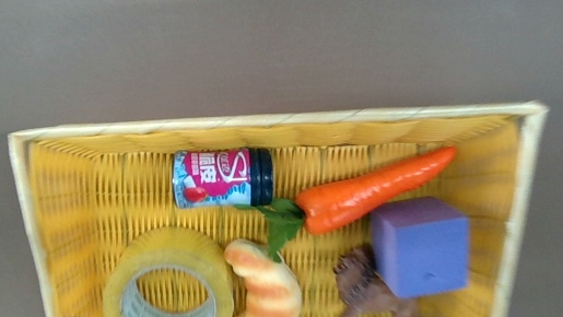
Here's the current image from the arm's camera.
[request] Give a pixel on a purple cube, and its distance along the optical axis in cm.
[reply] 418,246, 34 cm
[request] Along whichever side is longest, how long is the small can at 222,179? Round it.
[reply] 8 cm
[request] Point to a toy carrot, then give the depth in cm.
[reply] 367,196, 35 cm
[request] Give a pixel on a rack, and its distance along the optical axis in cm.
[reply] I don't see a rack.
